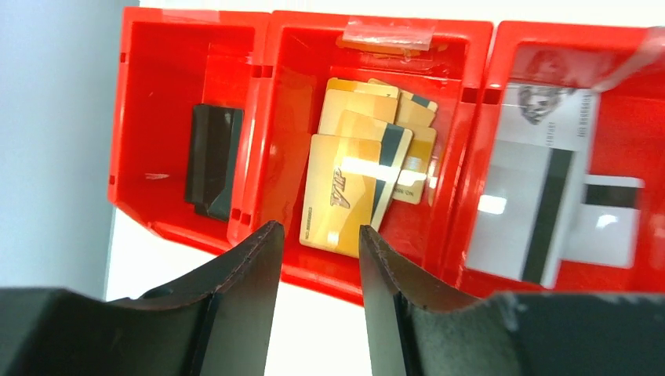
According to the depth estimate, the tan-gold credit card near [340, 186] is 251 mm from the camera.
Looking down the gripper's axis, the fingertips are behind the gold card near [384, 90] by 126 mm.
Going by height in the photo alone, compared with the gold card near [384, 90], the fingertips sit lower.
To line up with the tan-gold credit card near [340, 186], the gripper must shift right.
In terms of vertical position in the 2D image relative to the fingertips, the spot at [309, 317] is further down.
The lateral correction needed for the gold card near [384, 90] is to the right.
